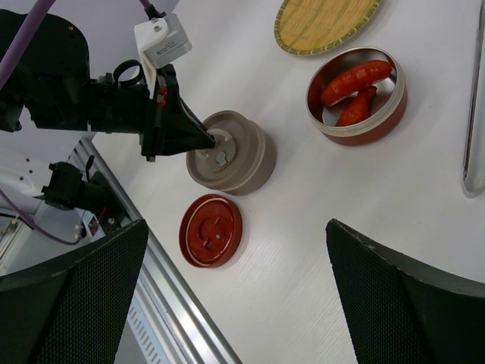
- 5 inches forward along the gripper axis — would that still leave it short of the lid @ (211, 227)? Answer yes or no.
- Yes
